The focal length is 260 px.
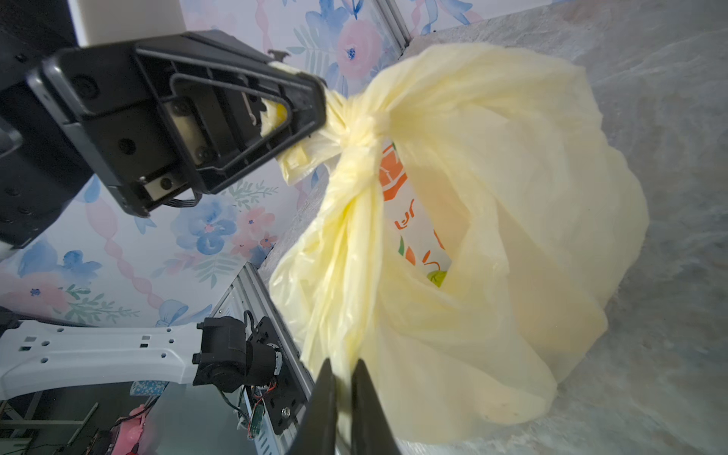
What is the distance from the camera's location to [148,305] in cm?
61.3

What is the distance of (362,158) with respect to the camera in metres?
0.09

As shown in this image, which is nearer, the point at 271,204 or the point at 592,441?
the point at 592,441

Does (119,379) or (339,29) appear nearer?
(119,379)

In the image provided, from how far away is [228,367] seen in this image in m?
0.38

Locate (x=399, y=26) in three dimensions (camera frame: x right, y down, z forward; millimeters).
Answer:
(138, -501, 679)

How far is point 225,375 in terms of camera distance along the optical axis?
1.222 feet

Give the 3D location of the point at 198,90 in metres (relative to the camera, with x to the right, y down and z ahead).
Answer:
(-0.069, -0.059, 0.117)

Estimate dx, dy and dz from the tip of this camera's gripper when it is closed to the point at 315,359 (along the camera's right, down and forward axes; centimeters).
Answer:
(-1.3, -0.5, 0.0)

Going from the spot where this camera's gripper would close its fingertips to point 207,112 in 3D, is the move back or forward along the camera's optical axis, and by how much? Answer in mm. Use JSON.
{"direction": "forward", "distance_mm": 26}

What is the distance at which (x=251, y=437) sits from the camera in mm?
405

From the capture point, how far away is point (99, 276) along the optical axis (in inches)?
21.24

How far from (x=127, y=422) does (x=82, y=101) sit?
2.857 ft

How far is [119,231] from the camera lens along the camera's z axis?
0.53 metres

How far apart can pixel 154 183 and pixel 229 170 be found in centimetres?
3.9

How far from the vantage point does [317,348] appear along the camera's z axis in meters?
0.09

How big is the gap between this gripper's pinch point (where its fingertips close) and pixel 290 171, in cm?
8.9

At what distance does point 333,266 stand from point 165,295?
0.71m

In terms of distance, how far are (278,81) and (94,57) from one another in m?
0.07

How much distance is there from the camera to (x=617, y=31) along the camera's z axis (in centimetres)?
35.2

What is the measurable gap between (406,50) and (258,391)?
81.1 cm

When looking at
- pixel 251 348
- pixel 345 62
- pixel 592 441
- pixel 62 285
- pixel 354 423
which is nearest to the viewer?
pixel 354 423

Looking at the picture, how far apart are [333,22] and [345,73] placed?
0.10 metres

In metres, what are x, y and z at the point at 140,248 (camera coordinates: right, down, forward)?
(-0.457, 0.043, 0.561)

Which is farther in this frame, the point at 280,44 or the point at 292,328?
the point at 280,44

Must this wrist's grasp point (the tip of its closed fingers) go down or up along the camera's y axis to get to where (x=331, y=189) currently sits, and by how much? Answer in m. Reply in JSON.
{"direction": "up", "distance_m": 0.064}

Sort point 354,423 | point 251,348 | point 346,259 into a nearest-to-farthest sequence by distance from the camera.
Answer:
1. point 354,423
2. point 346,259
3. point 251,348
